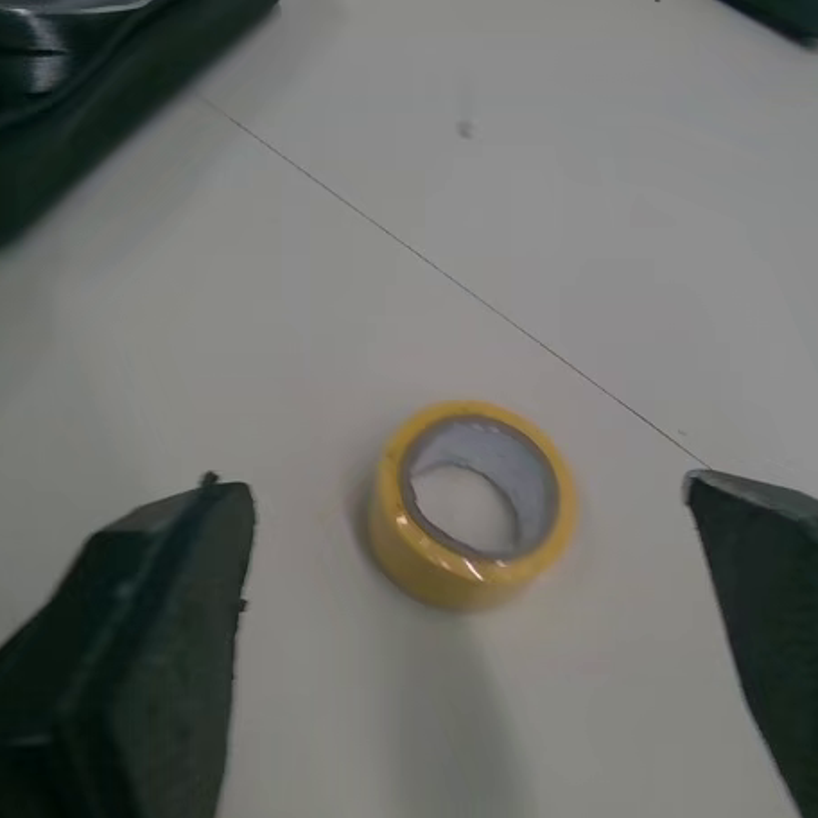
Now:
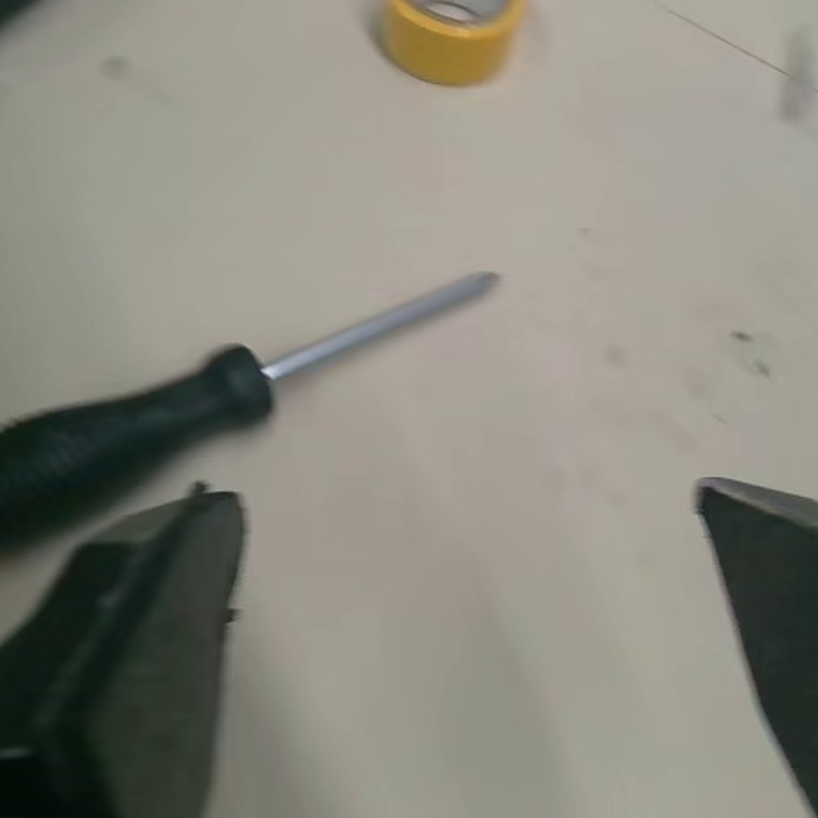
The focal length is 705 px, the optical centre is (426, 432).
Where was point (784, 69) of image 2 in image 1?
out of view
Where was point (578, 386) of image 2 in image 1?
out of view
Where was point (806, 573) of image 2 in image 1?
on the gripper
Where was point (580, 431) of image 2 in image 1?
out of view
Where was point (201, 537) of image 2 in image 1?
on the gripper
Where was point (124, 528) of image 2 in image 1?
on the gripper
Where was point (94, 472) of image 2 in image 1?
out of view
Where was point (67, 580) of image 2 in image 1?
on the gripper
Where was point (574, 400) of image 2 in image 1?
out of view
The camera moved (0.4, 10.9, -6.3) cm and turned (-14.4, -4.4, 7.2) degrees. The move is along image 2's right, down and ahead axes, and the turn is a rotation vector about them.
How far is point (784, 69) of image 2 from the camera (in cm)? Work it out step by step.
In image 1: out of view, so can't triangulate
Depth by eye ≈ 24.2 cm
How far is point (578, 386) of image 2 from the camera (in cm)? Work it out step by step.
In image 1: out of view, so can't triangulate
Depth by eye ≈ 18.1 cm
